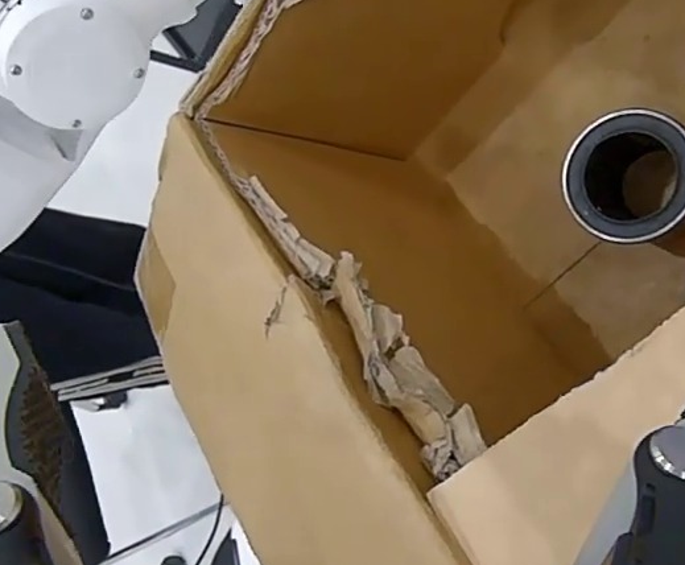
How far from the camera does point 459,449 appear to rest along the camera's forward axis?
20.7 centimetres

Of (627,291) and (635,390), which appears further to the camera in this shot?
(627,291)

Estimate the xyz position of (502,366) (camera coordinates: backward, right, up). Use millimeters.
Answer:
(-270, 64, -37)

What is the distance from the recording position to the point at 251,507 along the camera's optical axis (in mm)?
266

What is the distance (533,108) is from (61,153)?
26.4 cm

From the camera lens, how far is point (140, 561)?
1.46 meters

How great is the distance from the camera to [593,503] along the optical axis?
0.541 feet

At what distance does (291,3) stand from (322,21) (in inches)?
0.70

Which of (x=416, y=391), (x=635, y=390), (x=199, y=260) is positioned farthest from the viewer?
(x=199, y=260)

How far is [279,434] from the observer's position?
0.25 m

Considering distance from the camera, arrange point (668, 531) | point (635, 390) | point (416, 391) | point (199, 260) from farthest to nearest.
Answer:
point (199, 260) > point (416, 391) > point (635, 390) > point (668, 531)

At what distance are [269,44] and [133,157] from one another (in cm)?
168.6

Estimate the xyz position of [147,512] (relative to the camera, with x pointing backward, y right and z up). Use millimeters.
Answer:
(-1696, -520, -600)

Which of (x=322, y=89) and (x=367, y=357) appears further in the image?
(x=322, y=89)

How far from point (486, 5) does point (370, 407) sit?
197mm

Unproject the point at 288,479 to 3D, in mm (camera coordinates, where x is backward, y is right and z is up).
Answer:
(-245, -23, -75)

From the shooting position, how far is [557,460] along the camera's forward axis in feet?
0.56

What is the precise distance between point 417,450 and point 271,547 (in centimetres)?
8.5

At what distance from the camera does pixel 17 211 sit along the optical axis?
38.1 centimetres

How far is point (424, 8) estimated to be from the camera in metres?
0.27

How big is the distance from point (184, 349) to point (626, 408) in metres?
0.19

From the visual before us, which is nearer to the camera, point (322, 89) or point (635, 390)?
point (635, 390)

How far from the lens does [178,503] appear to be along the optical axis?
1.61 m
